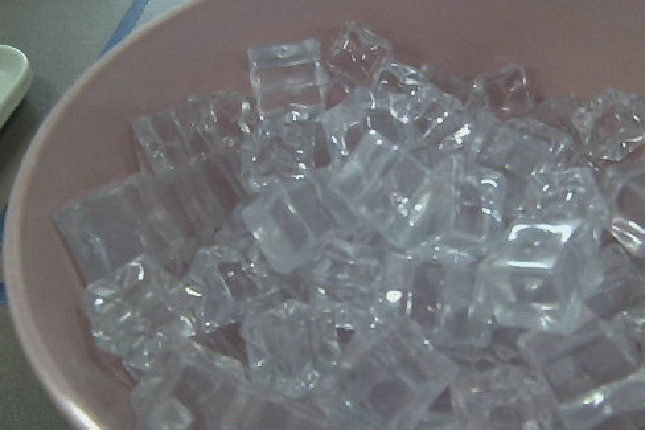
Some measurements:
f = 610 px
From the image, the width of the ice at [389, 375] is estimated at 0.029 m.
